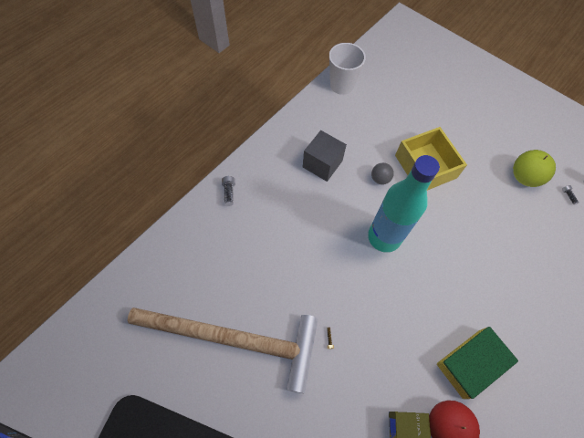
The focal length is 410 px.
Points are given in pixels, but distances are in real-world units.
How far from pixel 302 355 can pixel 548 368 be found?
38.1 centimetres

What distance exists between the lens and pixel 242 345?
61.8 cm

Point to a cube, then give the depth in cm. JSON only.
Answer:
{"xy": [323, 155], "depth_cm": 72.2}

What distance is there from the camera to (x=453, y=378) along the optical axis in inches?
23.74

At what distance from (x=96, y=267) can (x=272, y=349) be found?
3.345 ft

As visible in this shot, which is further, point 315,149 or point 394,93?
point 394,93

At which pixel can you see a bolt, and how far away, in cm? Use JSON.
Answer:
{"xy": [228, 189], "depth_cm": 73.0}

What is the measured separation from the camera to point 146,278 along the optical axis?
0.679m

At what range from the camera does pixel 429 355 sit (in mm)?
639

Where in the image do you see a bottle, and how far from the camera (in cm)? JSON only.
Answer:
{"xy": [402, 206], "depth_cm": 57.0}

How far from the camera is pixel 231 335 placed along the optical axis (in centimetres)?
62.0

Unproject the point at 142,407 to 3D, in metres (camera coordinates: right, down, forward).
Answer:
(-0.213, 0.269, 0.591)

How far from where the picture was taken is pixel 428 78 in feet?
2.869

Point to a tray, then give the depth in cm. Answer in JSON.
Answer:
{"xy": [435, 149], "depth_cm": 79.4}

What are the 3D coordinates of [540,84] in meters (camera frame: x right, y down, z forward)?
(0.526, -0.285, 0.874)

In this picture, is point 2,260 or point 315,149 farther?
point 2,260

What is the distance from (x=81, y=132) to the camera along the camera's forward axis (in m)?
1.638

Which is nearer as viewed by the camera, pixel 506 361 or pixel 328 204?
pixel 506 361

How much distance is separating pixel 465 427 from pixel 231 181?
51.3cm

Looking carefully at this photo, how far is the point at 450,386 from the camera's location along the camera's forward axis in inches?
24.43

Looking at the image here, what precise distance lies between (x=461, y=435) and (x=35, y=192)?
1573mm
